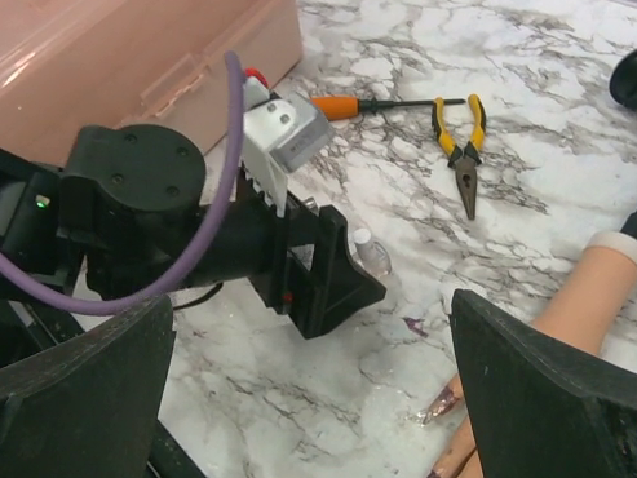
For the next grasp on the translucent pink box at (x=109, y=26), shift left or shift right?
left
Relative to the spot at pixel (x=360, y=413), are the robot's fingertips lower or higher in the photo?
higher
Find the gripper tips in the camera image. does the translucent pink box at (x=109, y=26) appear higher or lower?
higher
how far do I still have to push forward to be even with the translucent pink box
35.4 centimeters
